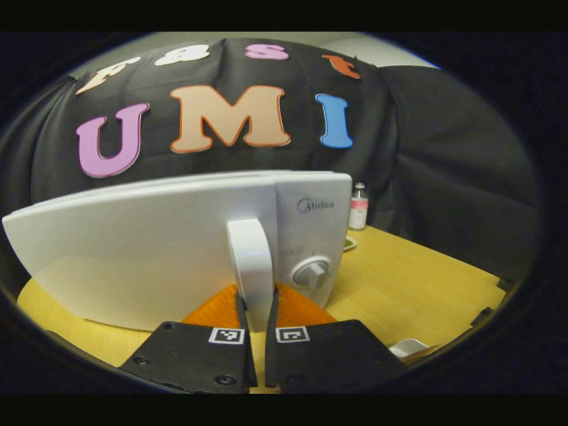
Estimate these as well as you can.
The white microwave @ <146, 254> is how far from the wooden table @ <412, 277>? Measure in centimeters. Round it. 43 centimeters
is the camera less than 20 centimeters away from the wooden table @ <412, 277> no
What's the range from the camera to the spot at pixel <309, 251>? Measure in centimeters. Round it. 17 centimeters
